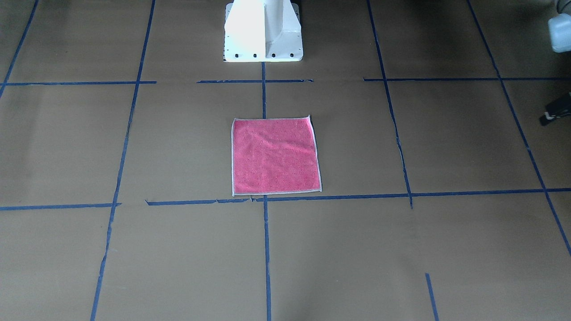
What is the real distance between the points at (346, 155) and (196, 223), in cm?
45.8
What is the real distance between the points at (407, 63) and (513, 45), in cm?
41.9
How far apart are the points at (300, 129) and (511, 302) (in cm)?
69.5
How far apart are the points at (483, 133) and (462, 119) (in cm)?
7.6
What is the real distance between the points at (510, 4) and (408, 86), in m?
0.63
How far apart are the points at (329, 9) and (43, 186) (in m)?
1.07
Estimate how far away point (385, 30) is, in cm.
111.8
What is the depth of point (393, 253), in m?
0.79
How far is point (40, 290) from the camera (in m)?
0.72
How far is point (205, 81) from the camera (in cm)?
98.1
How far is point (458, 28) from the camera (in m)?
1.13
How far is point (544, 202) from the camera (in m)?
0.87
